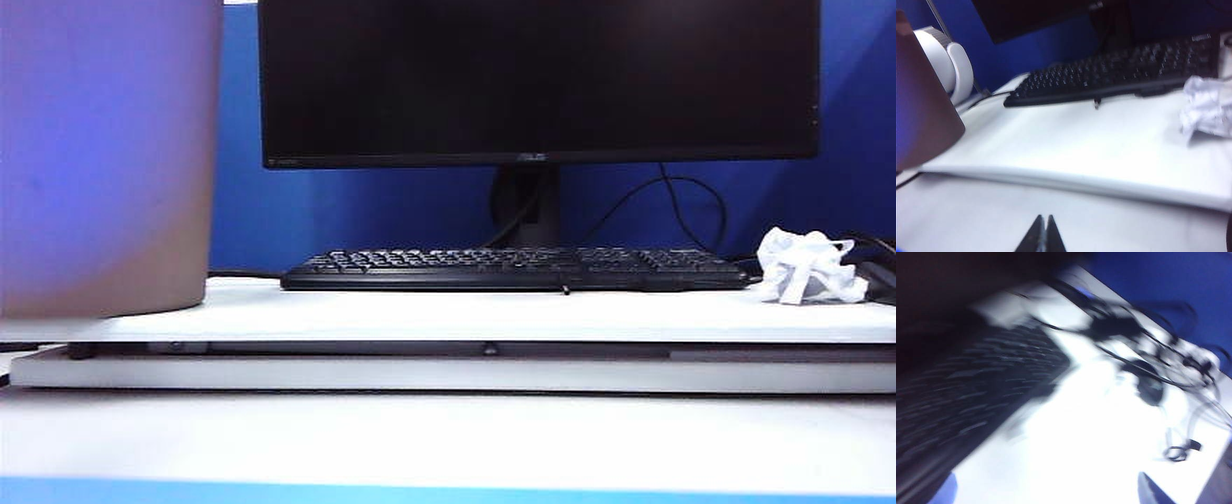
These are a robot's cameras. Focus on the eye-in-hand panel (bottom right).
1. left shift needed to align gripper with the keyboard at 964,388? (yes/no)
Yes.
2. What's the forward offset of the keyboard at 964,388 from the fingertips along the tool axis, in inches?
Estimated 9.5 inches.
